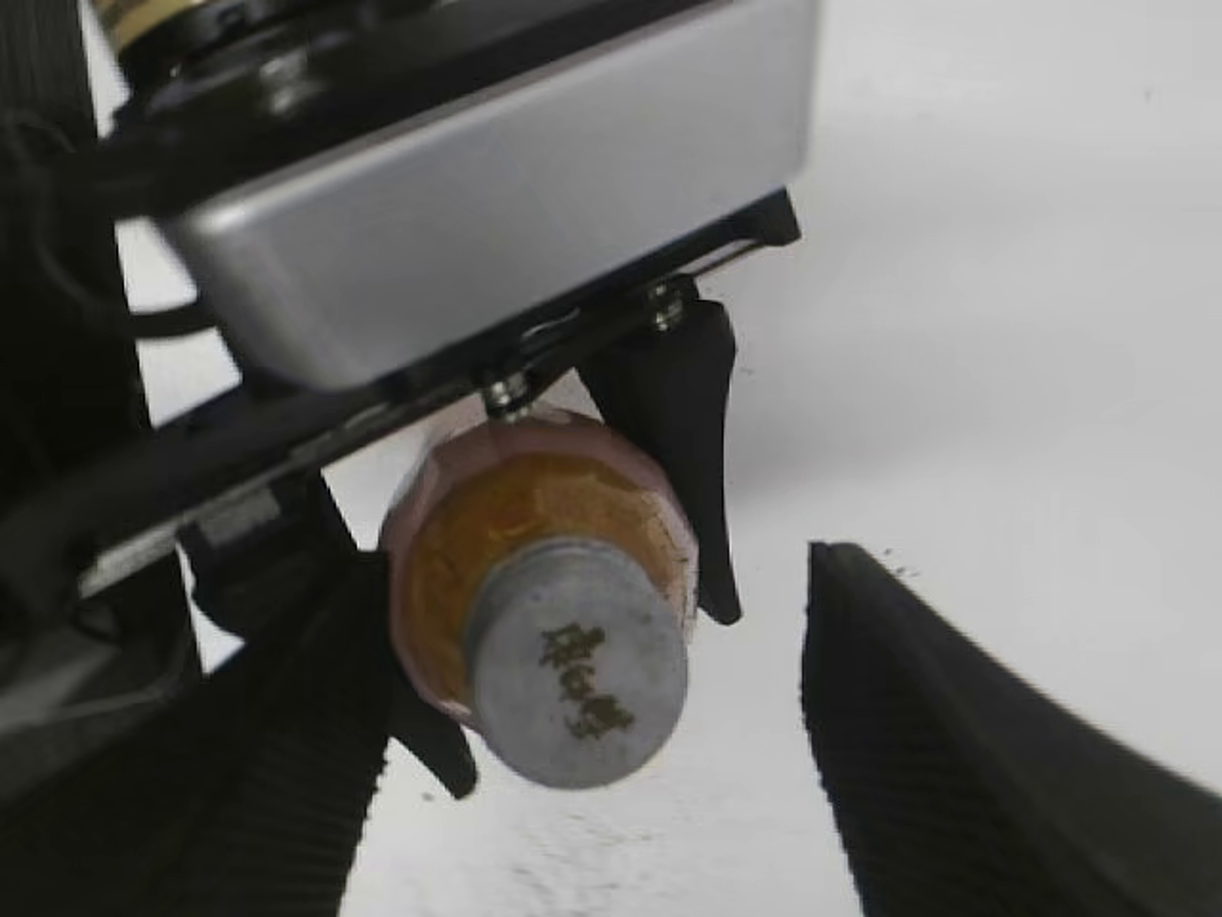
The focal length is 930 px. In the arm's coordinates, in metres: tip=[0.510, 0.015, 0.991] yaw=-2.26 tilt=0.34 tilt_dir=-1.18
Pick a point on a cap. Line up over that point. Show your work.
Cap: pixel (577, 661)
Going straight down, the gripper lands at: (606, 620)
Error right in the picture ~ -0.004 m
Error up in the picture ~ -0.003 m
Picture right, in the arm's axes = (cos(yaw), sin(yaw)) = (cos(-2.26), sin(-2.26)) = (-0.636, -0.772)
Picture up, in the arm's axes = (-sin(yaw), cos(yaw)) = (0.772, -0.636)
Move = error right * picture right + error up * picture up = -0.004 * (-0.636, -0.772) + (-0.003) * (0.772, -0.636) = (0.000, 0.005) m
Goal = tip + move = (0.510, 0.015) + (0.000, 0.005) = (0.510, 0.020) m
Distance to move = sqrt(0.000**2 + 0.005**2) = 0.005 m
Already lined up (within 0.02 m)? 0.005 < 0.02, so yes
